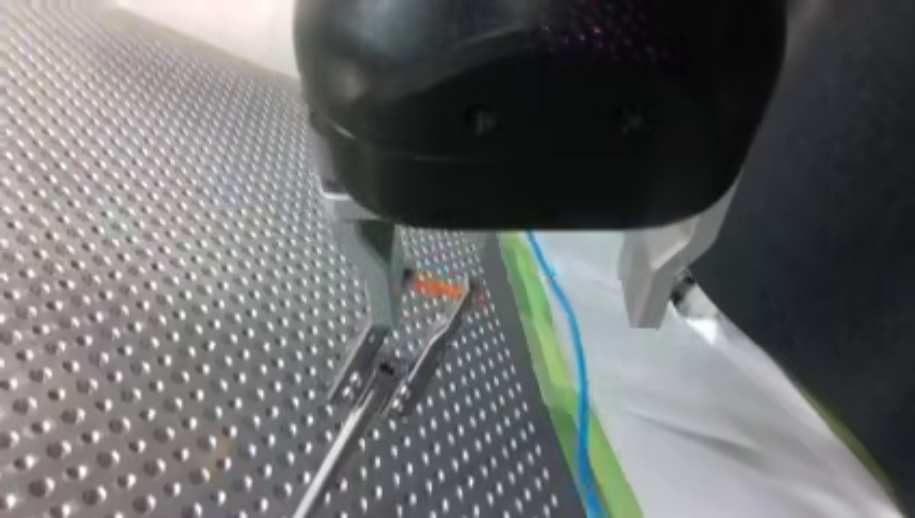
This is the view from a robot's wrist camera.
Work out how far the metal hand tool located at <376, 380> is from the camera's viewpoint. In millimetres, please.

234 mm

